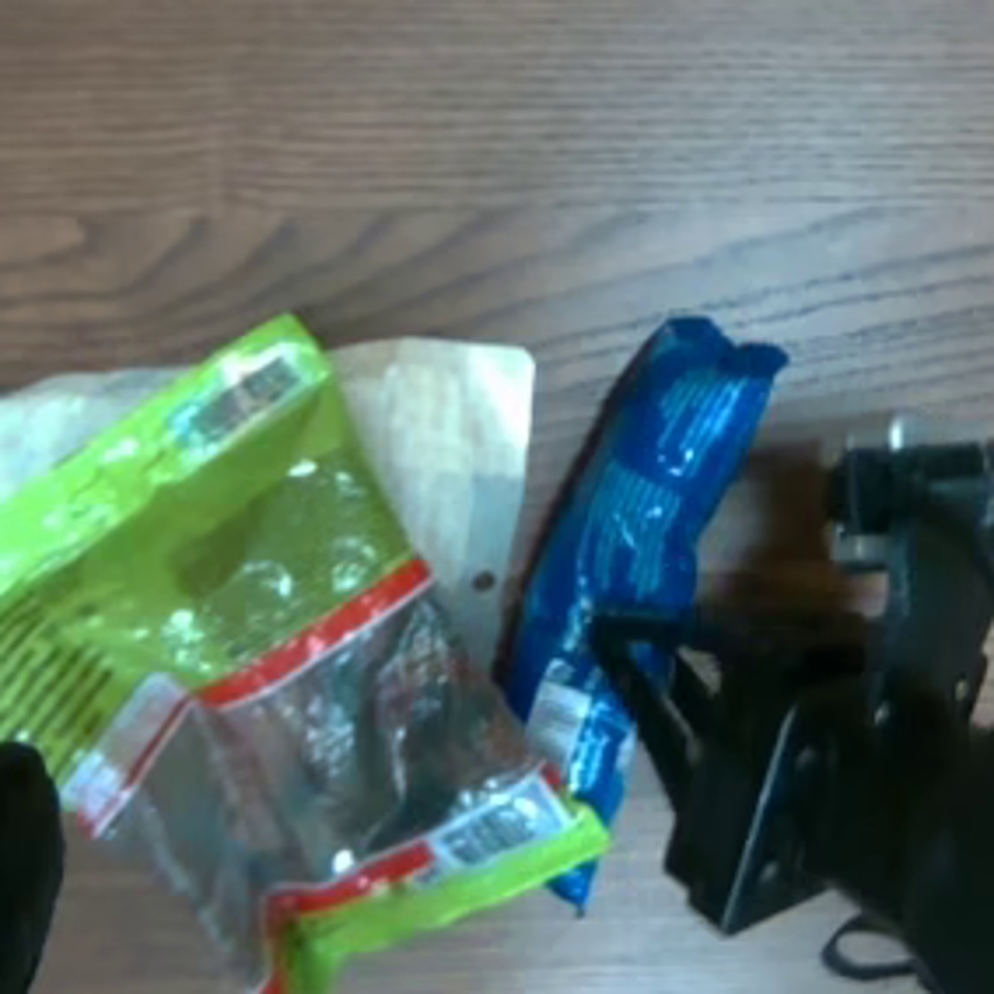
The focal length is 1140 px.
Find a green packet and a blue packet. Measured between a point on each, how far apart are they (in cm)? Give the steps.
Green packet: pixel (173, 621), depth: about 30.8 cm
Blue packet: pixel (687, 404), depth: about 34.2 cm
Difference in the image plane: about 15.3 cm
Depth difference = 34.2 - 30.8 = 3.4 cm
Distance = sqrt(difference in the image plane^2 + depth difference^2) = sqrt(15.3^2 + 3.4^2) = 15.7 cm
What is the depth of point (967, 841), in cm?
20.2
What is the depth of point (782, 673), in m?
0.288
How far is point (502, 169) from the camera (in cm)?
38.4
